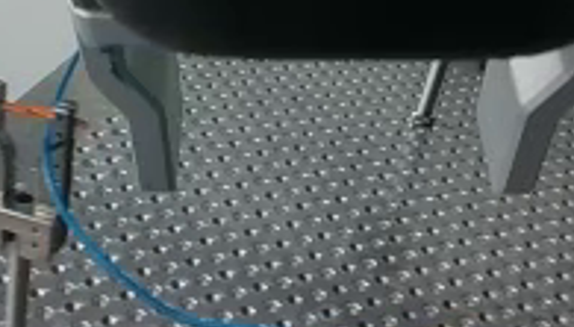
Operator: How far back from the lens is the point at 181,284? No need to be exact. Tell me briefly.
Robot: The depth of the point at 181,284 is 0.48 m.
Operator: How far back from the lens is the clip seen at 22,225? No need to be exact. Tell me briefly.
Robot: The depth of the clip seen at 22,225 is 0.32 m.
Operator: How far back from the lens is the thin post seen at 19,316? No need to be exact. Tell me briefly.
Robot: The depth of the thin post seen at 19,316 is 0.35 m.
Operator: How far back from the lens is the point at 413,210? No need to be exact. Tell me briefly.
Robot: The depth of the point at 413,210 is 0.57 m.
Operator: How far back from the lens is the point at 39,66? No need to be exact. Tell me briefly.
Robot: The depth of the point at 39,66 is 1.57 m.
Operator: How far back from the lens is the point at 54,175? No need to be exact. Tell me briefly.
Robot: The depth of the point at 54,175 is 0.30 m.
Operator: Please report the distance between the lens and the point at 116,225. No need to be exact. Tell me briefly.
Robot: The point at 116,225 has a depth from the camera of 0.51 m.
